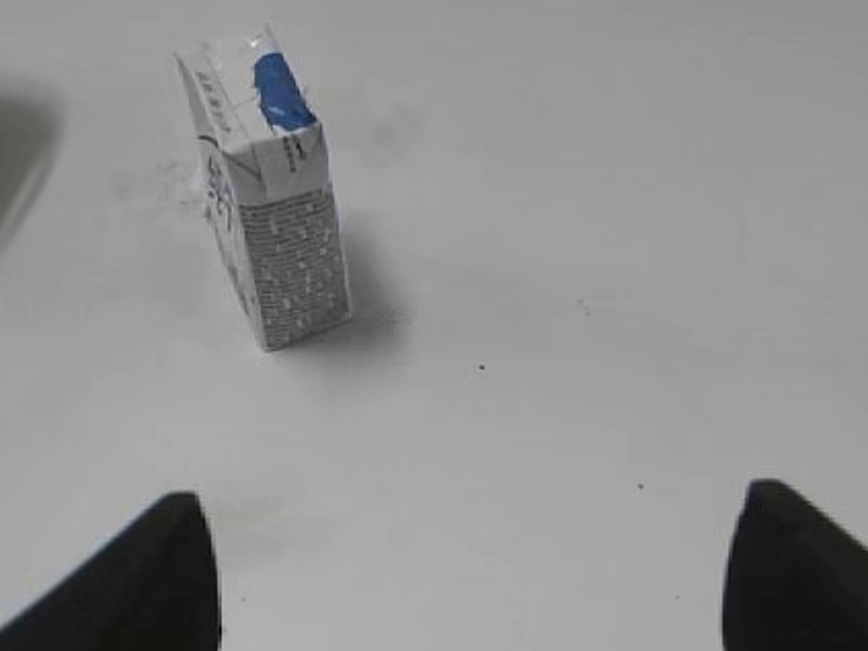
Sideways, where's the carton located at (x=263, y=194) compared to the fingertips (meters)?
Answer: 0.068 metres left
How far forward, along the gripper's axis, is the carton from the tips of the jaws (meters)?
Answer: 0.234 metres
